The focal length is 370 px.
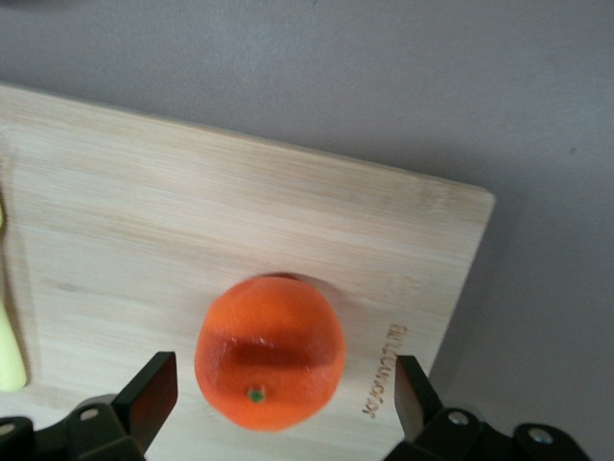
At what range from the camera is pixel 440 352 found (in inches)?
9.20

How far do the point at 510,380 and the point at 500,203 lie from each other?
0.120m

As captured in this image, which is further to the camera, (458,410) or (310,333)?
(310,333)

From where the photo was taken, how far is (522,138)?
192 millimetres

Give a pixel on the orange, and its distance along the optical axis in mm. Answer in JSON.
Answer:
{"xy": [271, 351], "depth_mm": 164}

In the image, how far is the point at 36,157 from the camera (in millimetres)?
196

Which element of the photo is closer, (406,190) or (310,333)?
(310,333)

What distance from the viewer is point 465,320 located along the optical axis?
22.6 cm

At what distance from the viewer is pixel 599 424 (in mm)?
245

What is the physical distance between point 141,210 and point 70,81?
3.04 inches

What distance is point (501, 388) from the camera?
0.788ft

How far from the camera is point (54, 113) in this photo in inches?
7.43

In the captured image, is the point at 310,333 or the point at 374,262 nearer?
the point at 310,333

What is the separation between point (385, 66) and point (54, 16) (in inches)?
6.65

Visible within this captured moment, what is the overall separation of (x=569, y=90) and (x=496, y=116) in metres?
0.036

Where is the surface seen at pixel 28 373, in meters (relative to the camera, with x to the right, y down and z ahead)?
(-0.185, 0.091, 0.242)

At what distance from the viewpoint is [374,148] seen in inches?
7.78

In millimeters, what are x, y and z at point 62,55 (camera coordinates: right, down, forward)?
(-129, -93, 192)
